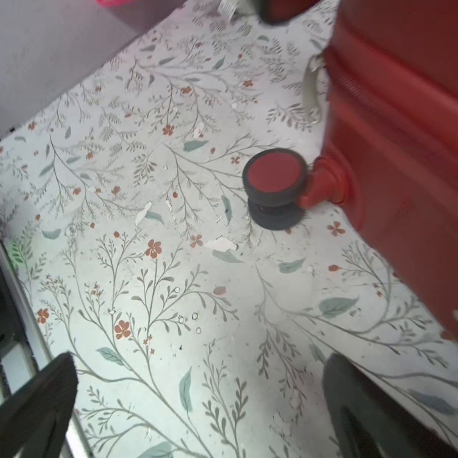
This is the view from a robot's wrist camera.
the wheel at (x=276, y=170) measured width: 2 inches.
